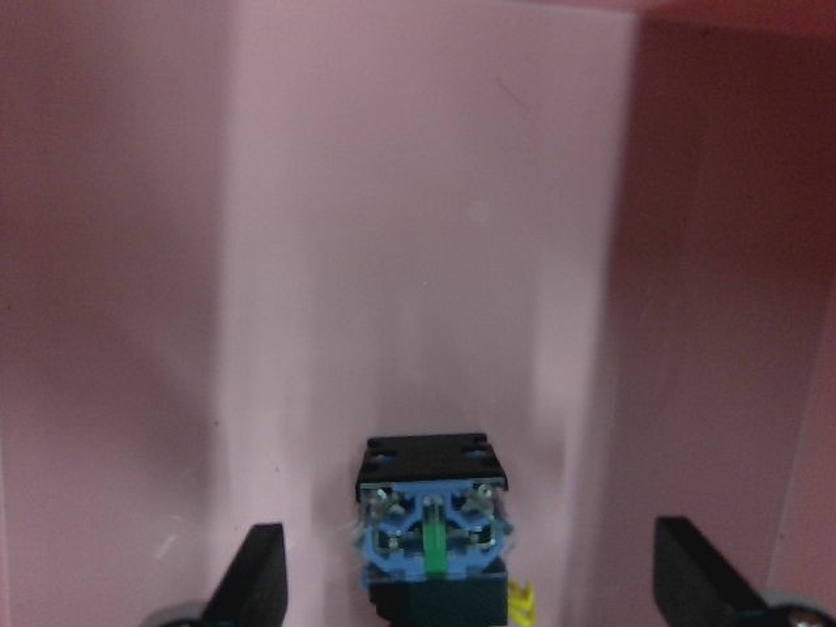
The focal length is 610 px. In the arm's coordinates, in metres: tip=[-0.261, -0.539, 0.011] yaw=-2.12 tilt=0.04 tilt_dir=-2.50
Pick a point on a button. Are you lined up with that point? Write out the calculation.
Button: pixel (431, 536)
Where the gripper would land: (465, 533)
Error right in the picture ≈ -0.010 m
Error up in the picture ≈ 0.012 m
Picture right, in the arm's axes = (cos(yaw), sin(yaw)) = (cos(-2.12), sin(-2.12)) = (-0.522, -0.853)
Picture up, in the arm's axes = (-sin(yaw), cos(yaw)) = (0.853, -0.522)
Move = error right × picture right + error up × picture up = -0.010 × (-0.522, -0.853) + 0.012 × (0.853, -0.522) = (0.015, 0.002) m
Goal = tip + move = (-0.261, -0.539) + (0.015, 0.002) = (-0.246, -0.537) m
Length of the move = √(0.015² + 0.002²) = 0.015 m
Lined up (within 0.02 m)? 0.015 < 0.02, so yes
